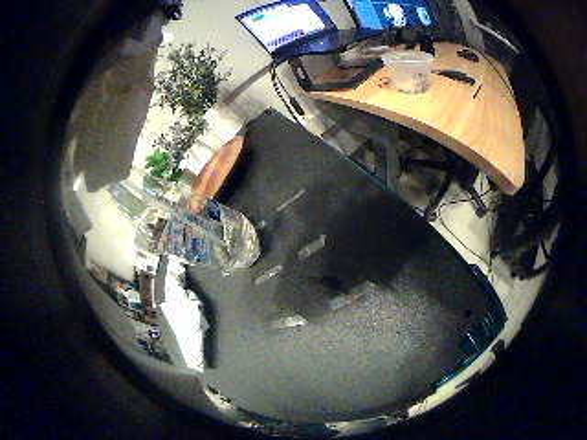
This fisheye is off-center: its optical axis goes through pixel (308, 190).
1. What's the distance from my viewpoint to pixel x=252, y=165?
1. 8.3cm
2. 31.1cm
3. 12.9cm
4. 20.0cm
2. 31.1cm
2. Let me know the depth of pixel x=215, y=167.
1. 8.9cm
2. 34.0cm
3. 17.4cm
2. 34.0cm
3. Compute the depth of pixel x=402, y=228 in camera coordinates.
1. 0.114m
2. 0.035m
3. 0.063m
1. 0.114m
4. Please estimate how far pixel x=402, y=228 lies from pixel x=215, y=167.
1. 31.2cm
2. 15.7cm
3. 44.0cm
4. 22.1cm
3. 44.0cm
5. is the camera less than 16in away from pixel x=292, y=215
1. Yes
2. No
1. Yes
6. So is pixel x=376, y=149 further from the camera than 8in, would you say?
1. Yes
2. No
1. Yes
